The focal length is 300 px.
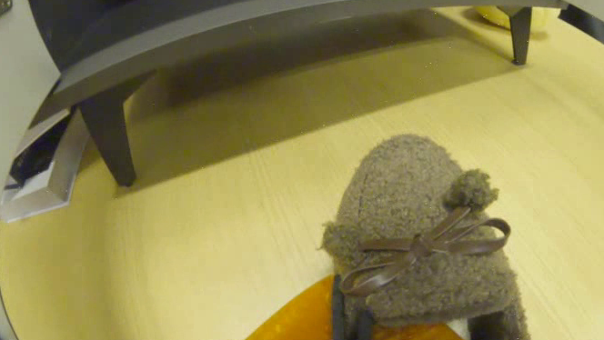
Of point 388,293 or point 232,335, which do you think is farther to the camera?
point 232,335

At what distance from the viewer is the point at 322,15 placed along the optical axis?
5.92 inches

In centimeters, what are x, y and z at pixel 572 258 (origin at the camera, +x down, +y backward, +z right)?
(8.0, -12.8, 18.5)

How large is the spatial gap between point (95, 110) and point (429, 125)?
0.270 metres

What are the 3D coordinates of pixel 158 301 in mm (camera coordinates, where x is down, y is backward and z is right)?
(106, -167, -104)

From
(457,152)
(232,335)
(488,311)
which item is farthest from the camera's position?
(457,152)

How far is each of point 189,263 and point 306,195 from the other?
0.101 meters

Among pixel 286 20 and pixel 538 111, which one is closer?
pixel 286 20

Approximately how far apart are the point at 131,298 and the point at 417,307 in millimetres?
198

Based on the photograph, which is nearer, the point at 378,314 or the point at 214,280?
the point at 378,314

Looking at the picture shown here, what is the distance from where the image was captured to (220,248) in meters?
0.189

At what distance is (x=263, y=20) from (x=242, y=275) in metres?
0.176

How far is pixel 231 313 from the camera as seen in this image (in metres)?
0.157

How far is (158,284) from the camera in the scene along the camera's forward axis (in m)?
0.176

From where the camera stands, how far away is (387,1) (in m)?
0.153

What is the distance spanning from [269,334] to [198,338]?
9.9 centimetres

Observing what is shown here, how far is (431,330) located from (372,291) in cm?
2.8

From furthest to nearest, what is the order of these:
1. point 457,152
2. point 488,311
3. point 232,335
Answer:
point 457,152
point 232,335
point 488,311

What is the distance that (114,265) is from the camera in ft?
0.618

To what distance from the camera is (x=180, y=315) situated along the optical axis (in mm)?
159

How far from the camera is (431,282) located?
0.085 metres

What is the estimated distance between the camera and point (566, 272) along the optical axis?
124mm

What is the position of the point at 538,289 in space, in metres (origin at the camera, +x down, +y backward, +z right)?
(0.094, -0.124, 0.145)
